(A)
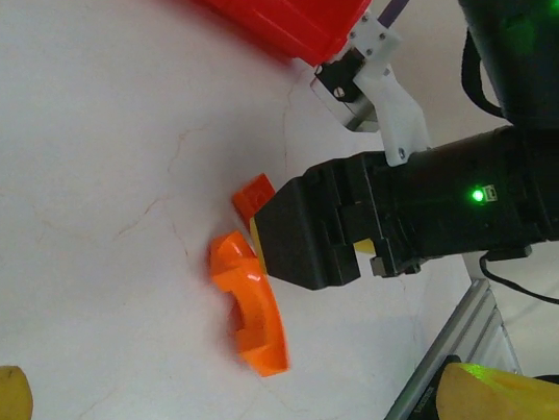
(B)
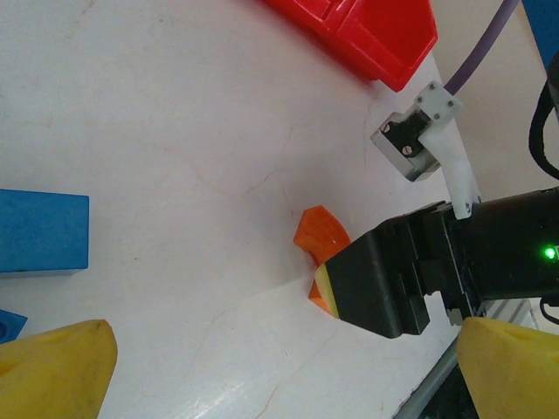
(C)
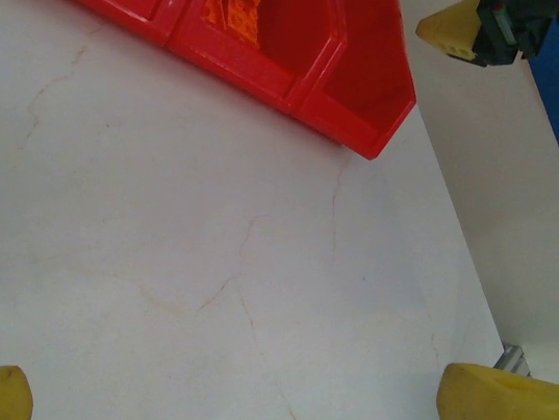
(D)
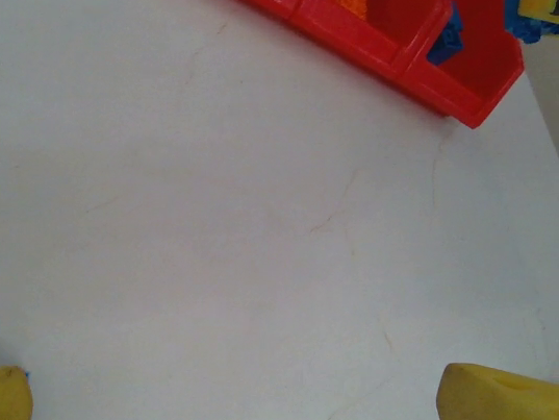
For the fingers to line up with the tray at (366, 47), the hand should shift 0.120 meters to the right.
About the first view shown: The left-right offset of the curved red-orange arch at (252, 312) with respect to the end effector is 0.013 meters to the right.
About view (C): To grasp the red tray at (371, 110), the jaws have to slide right.
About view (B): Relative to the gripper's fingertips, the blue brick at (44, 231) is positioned 0.095 meters to the left, 0.006 meters up and 0.047 meters forward.
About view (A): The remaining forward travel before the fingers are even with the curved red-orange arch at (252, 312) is 0.131 meters.
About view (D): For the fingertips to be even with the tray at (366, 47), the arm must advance 0.325 meters.
